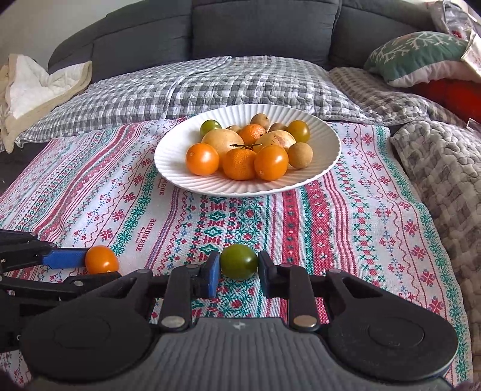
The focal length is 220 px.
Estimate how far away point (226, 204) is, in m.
0.209
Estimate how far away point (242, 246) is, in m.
0.141
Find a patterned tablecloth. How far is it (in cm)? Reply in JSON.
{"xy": [345, 228], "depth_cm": 18.4}
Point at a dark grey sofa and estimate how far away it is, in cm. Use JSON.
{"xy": [255, 27], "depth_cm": 62.8}
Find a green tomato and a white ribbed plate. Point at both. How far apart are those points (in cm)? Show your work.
Green tomato: at (239, 261), depth ≈ 13.3 cm
White ribbed plate: at (325, 141), depth ≈ 23.6 cm
Offset in the image plane ≈ 14.5 cm
Depth offset = 23.6 − 13.3 = 10.3 cm
Distance = √(offset in the image plane² + depth offset²) = √(14.5² + 10.3²) = 17.8 cm
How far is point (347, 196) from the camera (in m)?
0.204
